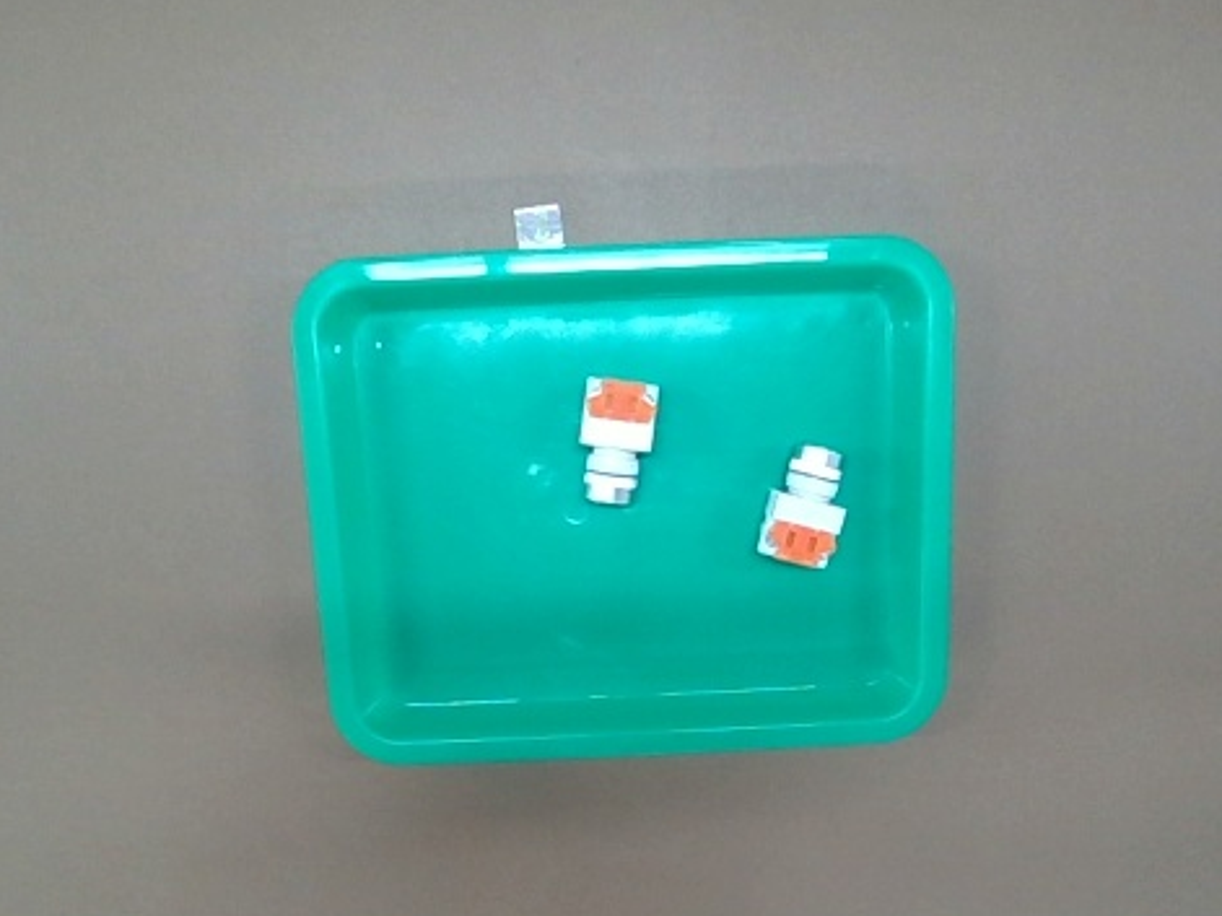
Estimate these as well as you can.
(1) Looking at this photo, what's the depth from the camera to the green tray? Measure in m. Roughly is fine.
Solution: Roughly 0.56 m
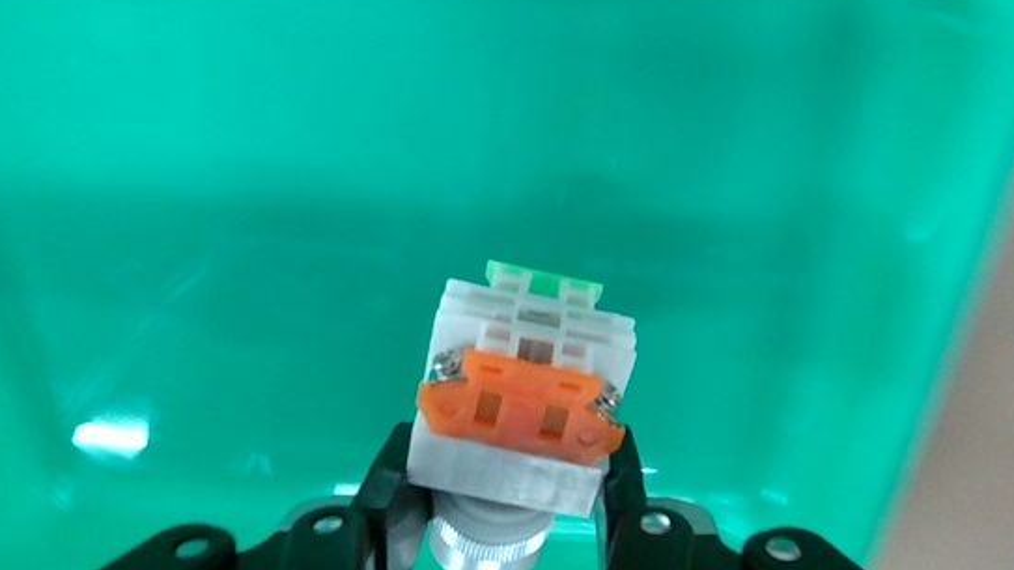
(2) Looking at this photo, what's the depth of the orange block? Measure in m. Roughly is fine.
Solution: Roughly 0.12 m
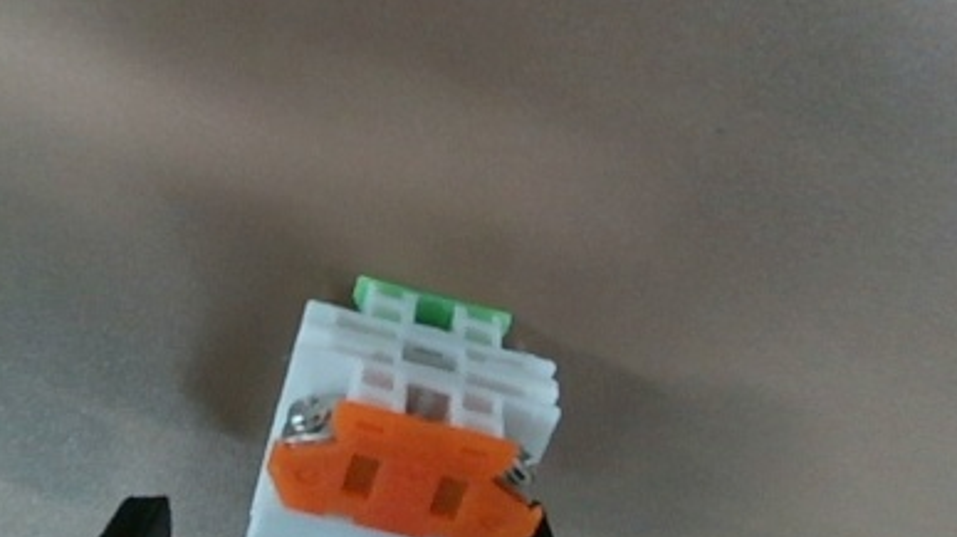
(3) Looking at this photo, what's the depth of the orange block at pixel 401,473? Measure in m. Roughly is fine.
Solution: Roughly 0.12 m
